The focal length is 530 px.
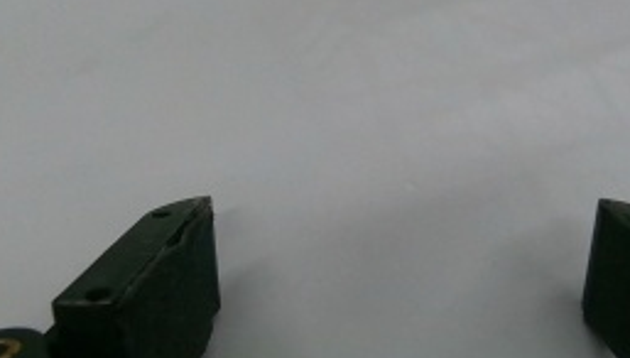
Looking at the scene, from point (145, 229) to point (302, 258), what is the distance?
4.1 centimetres

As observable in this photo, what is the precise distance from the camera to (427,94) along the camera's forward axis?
5.41 inches

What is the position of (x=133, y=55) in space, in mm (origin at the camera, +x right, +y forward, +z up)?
(-50, 151, 34)

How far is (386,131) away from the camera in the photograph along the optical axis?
0.433 ft

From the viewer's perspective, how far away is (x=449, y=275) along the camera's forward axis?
4.37 inches

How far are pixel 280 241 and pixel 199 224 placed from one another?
33 millimetres

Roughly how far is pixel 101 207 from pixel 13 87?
0.049 metres

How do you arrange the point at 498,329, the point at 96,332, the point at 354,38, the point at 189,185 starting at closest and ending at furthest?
the point at 96,332, the point at 498,329, the point at 189,185, the point at 354,38

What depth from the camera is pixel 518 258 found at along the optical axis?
11.2cm

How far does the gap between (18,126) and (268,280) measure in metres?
0.079

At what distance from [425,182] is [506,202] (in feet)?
0.062

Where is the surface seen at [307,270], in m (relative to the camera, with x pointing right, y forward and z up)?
(-0.001, 0.114, -0.020)

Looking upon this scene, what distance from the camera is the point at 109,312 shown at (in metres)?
0.063

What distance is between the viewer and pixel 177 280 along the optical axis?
78 mm

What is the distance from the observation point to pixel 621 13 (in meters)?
0.149

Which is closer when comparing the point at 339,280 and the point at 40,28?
the point at 339,280

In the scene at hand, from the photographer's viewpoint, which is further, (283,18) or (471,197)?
(283,18)

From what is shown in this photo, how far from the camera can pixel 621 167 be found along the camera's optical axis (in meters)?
0.122

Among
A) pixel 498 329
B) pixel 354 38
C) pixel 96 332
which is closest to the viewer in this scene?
pixel 96 332

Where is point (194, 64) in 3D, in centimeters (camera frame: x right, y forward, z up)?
(-3.2, 14.8, 3.1)

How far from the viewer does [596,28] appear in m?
0.146

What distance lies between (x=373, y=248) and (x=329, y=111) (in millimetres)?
40

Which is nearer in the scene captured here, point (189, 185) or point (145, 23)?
point (189, 185)
